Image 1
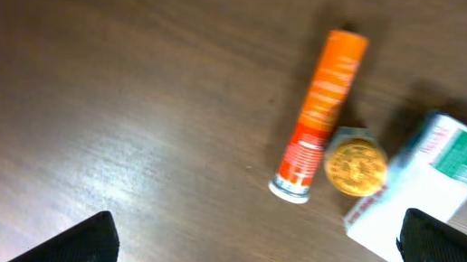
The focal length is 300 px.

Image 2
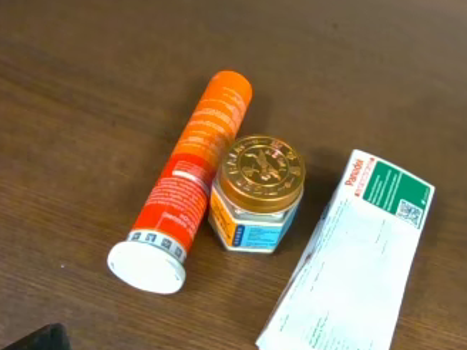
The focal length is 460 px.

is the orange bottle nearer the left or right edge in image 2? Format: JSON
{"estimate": "left"}
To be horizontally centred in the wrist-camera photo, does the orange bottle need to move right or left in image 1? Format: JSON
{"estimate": "left"}
